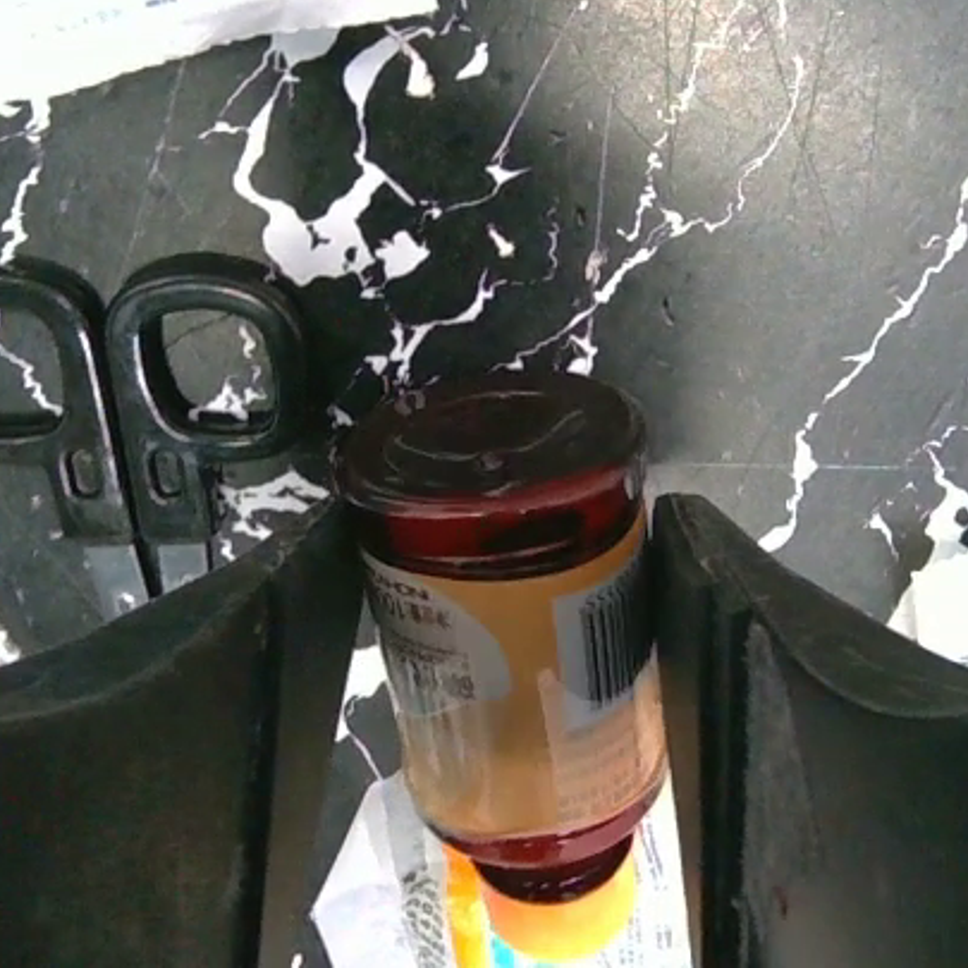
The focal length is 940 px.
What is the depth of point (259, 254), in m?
0.144
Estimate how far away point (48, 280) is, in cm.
14.2
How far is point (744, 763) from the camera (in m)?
0.081
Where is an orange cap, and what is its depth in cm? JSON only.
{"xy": [570, 930], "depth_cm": 14.9}
